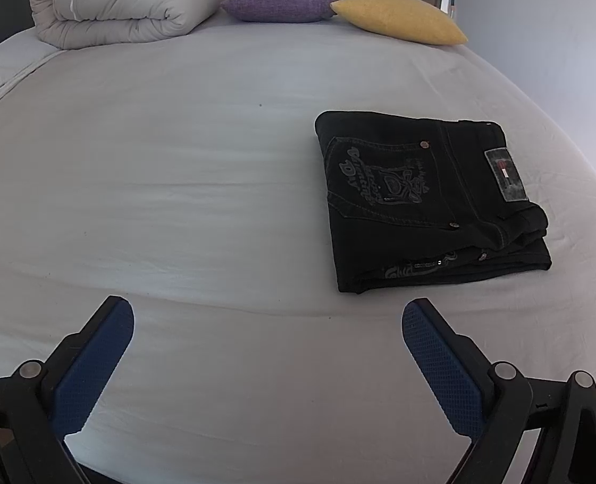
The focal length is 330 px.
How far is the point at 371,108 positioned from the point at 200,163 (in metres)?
0.38

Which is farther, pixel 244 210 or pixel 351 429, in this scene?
pixel 244 210

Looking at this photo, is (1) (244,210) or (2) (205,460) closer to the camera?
(2) (205,460)

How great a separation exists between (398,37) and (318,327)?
1.25 metres

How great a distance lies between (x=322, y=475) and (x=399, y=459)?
0.07 metres

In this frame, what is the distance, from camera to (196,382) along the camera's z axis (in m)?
0.28

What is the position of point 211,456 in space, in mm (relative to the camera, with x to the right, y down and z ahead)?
(-68, 185, 232)

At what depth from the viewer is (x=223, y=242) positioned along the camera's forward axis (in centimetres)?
38.7

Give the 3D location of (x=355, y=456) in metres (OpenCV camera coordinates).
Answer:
(0.053, 0.188, 0.241)

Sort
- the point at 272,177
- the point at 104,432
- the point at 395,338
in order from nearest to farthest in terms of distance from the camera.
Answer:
the point at 104,432 < the point at 395,338 < the point at 272,177

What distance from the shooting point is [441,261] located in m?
0.34

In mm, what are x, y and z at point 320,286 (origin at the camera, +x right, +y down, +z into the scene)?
(25, 48, 355)

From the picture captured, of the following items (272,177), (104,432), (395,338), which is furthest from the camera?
(272,177)

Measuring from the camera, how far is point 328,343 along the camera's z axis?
0.31 m

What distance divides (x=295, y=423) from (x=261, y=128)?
477mm

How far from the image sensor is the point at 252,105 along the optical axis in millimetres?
617

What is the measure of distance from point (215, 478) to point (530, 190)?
631 millimetres

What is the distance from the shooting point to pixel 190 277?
0.35 m

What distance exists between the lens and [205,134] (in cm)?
54.2

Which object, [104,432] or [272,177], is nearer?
[104,432]

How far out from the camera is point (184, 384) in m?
0.27

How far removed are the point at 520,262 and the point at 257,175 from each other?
39.5 cm

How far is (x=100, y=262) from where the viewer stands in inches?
13.90
